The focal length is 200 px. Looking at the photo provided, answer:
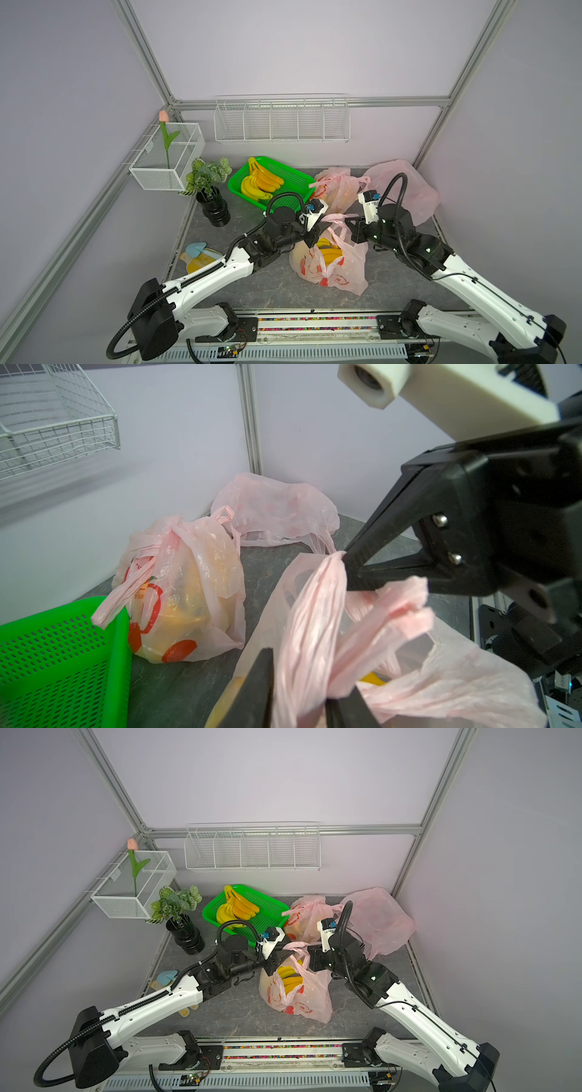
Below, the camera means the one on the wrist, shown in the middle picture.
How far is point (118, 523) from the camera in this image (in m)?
0.480

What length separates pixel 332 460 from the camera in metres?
0.645

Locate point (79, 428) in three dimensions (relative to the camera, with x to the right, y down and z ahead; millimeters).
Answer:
(-279, -140, 265)

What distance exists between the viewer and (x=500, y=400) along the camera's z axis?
2.88 inches

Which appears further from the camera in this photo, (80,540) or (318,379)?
(318,379)

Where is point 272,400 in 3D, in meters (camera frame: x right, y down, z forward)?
(-0.066, -0.427, 0.649)

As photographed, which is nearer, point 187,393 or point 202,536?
point 202,536

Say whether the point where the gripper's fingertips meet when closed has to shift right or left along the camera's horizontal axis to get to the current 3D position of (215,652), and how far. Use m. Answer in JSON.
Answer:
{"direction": "left", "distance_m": 0.123}

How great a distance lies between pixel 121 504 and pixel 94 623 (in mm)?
326

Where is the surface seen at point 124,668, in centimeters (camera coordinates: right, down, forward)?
(-21.5, 14.9, 26.0)

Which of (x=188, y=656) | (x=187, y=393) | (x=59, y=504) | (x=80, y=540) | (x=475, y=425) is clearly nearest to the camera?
(x=475, y=425)

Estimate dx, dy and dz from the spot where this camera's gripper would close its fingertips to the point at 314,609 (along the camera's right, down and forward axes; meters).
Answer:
(0.008, -0.027, -0.016)

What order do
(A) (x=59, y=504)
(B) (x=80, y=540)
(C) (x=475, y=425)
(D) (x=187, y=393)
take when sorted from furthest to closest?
(D) (x=187, y=393)
(B) (x=80, y=540)
(A) (x=59, y=504)
(C) (x=475, y=425)

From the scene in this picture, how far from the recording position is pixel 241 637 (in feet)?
1.088

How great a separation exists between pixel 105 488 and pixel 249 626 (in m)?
0.419

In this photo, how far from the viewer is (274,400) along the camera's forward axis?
2.116 ft

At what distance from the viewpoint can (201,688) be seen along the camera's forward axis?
31.6 centimetres

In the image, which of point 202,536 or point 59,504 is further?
point 59,504

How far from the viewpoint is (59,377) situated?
32.1 cm

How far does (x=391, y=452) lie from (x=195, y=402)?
1.773ft

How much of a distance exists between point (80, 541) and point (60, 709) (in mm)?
289

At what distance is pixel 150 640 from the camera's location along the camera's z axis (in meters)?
0.294

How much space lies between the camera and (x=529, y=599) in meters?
0.081

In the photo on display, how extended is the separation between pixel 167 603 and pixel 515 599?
0.366 m

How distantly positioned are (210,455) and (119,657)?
0.546 metres

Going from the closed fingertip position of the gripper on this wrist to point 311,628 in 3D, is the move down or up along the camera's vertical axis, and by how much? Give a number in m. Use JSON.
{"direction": "up", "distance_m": 0.021}

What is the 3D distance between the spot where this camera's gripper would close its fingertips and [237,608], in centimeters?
27.1
